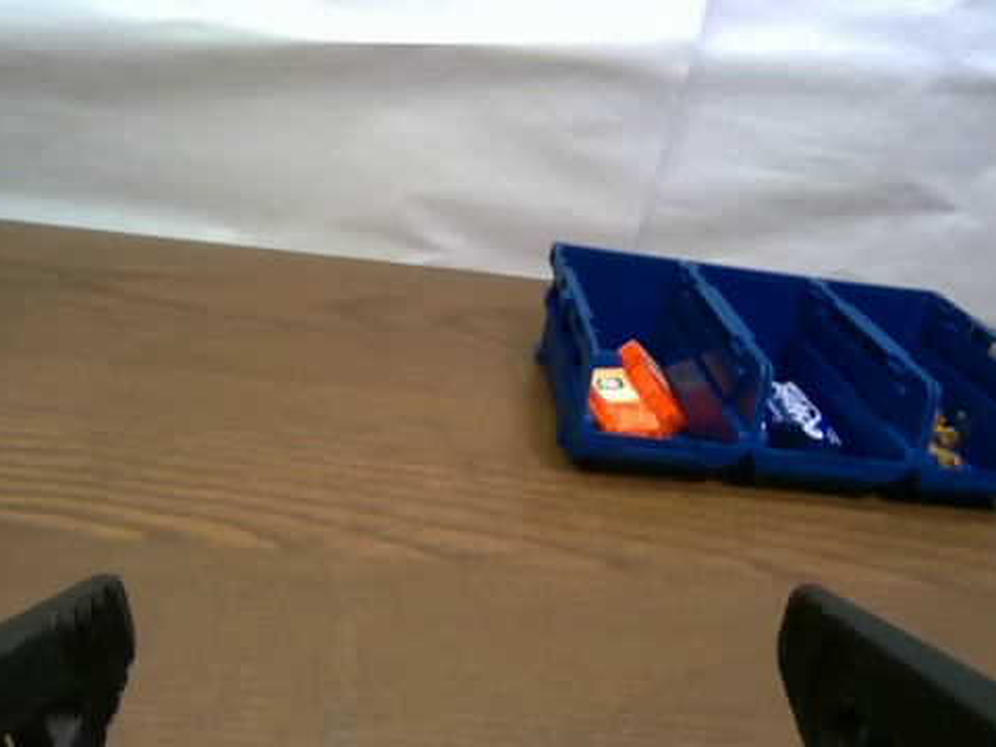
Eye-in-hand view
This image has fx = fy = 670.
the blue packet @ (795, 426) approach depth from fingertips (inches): 11.3
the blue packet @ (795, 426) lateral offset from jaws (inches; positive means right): 7.6
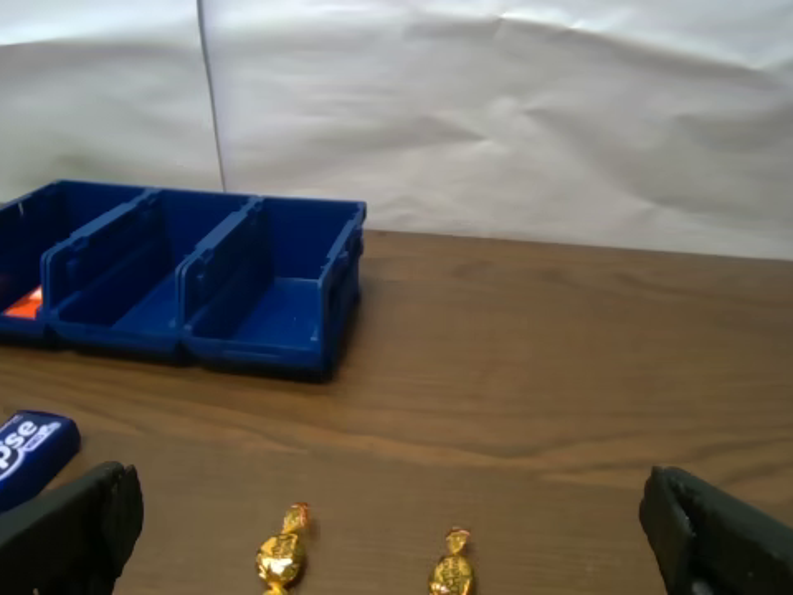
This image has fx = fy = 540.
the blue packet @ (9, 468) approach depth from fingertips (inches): 5.1
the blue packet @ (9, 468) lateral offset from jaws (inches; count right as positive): -8.1
